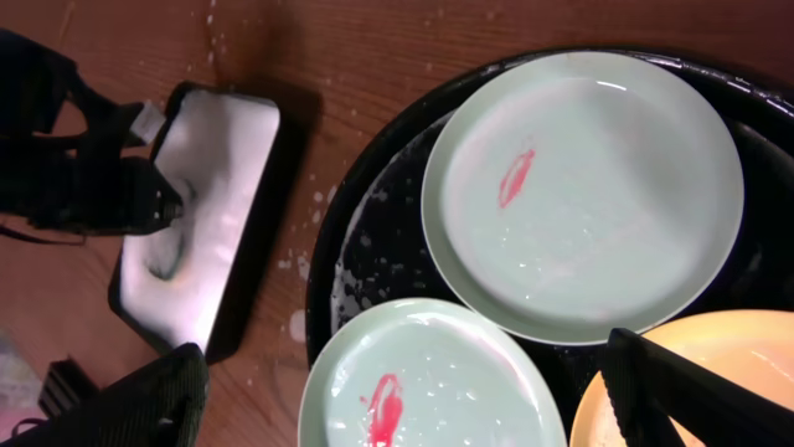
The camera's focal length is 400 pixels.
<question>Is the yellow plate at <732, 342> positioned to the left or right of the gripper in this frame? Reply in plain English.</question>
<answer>The yellow plate at <732, 342>? right.</answer>
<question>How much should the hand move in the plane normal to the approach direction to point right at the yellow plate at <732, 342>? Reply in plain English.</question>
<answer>It's 7.0 inches right and 2.9 inches down in the gripper's frame.</answer>
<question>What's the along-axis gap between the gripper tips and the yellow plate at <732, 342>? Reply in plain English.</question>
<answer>3.7 inches from the fingertips.</answer>
